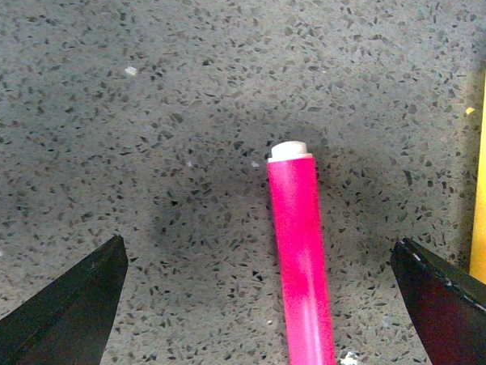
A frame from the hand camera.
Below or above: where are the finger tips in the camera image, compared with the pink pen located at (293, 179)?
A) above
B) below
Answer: B) below
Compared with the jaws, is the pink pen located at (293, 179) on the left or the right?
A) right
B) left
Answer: A) right
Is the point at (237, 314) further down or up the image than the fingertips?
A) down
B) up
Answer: A) down
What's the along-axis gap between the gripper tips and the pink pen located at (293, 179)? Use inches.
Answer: 0.3 inches
